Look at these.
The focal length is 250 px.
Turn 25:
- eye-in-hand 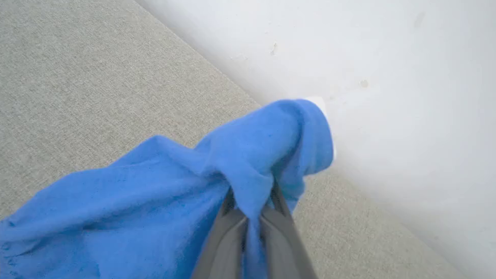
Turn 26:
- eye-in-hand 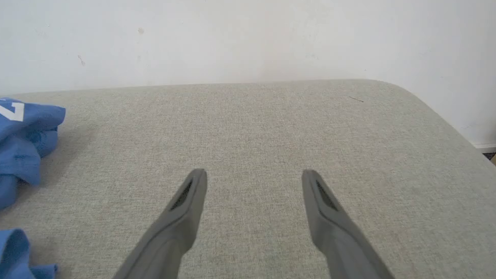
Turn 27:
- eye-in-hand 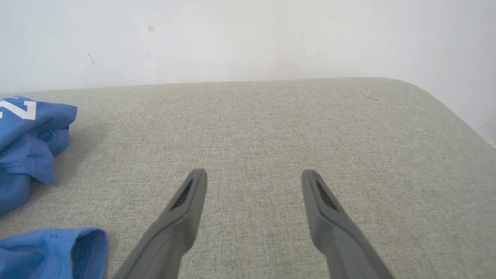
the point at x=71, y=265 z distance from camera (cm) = 14.3
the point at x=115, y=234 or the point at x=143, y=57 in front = point at x=115, y=234
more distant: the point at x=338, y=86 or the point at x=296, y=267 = point at x=338, y=86
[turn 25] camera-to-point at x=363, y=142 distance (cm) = 36.2
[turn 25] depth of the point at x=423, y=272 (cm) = 25.7
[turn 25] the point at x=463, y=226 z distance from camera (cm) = 34.5
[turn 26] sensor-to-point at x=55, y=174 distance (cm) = 21.6
